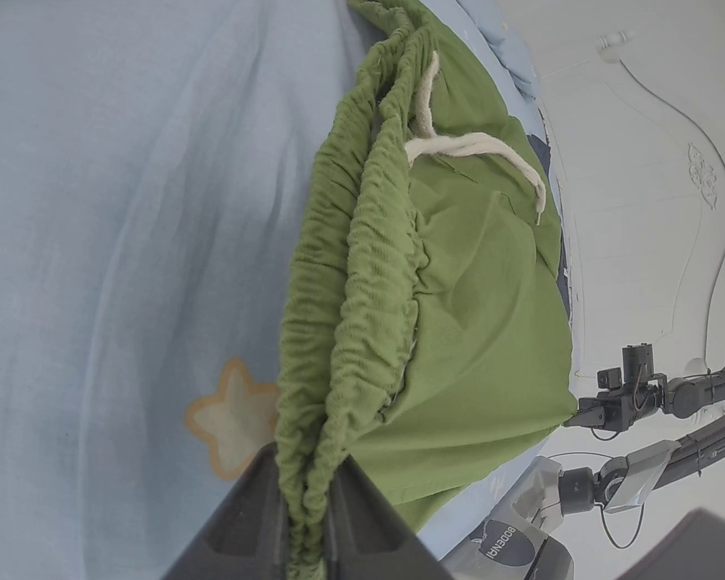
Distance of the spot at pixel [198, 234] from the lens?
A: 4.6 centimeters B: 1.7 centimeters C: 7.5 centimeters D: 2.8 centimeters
C

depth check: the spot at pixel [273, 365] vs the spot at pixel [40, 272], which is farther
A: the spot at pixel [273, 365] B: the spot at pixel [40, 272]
A

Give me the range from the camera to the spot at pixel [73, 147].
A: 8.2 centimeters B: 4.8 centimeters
B

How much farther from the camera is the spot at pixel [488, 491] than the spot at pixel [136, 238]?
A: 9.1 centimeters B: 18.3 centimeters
B

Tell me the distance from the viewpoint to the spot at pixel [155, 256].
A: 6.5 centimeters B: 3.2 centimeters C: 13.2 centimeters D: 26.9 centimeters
A

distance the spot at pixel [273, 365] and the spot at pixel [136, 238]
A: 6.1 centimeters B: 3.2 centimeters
A

